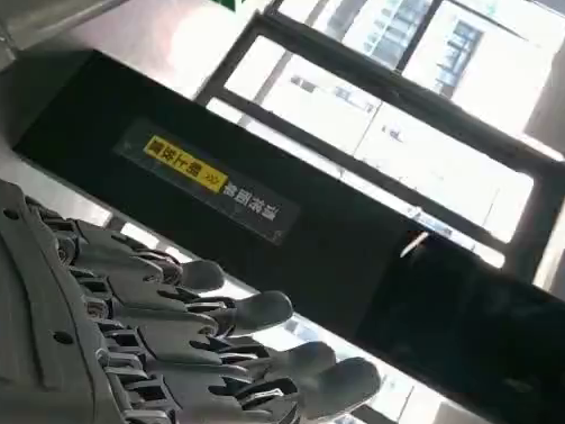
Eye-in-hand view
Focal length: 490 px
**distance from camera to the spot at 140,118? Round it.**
Roughly 52 cm.

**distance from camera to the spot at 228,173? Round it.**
Roughly 51 cm.

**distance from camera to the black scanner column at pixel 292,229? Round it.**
Roughly 50 cm.

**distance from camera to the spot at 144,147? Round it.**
Roughly 52 cm.

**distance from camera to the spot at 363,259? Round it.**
Roughly 50 cm.

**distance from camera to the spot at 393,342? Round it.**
Roughly 48 cm.

